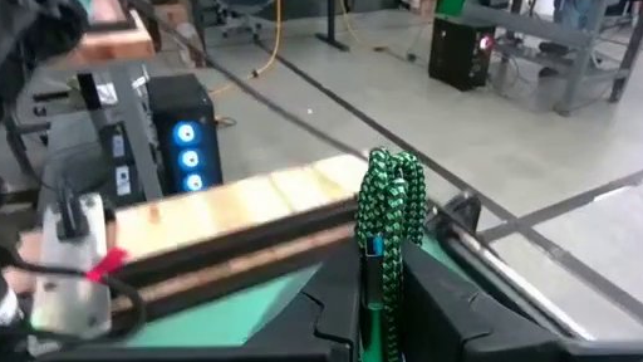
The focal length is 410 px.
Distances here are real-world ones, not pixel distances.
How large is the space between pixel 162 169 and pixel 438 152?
1387mm

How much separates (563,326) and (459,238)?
0.11 metres

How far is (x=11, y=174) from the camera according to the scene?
73.85 inches

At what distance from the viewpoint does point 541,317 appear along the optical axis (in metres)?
0.28

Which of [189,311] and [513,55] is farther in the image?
[513,55]

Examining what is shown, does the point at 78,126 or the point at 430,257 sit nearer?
the point at 430,257

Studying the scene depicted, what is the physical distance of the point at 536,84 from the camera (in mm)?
3082

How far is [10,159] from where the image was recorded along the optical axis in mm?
1977

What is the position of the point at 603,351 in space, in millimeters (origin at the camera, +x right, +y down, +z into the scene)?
(25, 15, 35)

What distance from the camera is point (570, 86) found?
2608 millimetres

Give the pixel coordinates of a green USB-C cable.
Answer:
(388,209)

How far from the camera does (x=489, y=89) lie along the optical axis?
302.6 cm

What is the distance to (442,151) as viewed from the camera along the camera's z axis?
7.263 feet

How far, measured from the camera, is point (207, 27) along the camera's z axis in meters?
4.04

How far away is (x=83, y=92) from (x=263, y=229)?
2.38m

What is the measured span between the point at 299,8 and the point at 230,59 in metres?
1.00

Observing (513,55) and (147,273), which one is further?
(513,55)

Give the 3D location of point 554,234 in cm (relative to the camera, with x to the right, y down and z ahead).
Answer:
(94.5, 21.6, 158.9)
